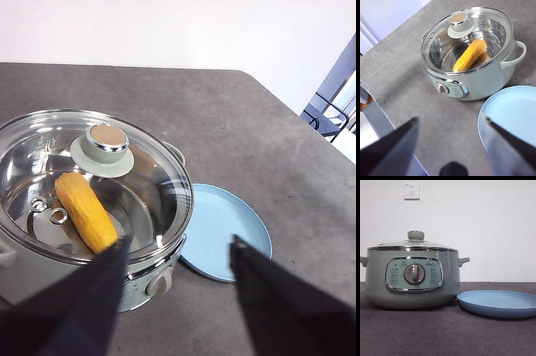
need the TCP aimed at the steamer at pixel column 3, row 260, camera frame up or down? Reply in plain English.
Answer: For the fingers to point right at the steamer at pixel column 3, row 260, the wrist-cam view says move down.
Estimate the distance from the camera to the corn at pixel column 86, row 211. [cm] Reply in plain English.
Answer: From where the picture was taken, the corn at pixel column 86, row 211 is about 41.6 centimeters away.
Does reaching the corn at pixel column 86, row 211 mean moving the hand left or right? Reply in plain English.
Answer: To line up with the corn at pixel column 86, row 211, the gripper must shift left.
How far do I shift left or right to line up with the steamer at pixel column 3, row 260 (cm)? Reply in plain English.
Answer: The lateral move that lines the hand up with the steamer at pixel column 3, row 260 is 15.9 centimeters to the left.
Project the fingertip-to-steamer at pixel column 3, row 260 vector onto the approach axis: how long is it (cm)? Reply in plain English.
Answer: Along where the gripper points, the separation between its tips and the steamer at pixel column 3, row 260 is 14.5 centimeters.
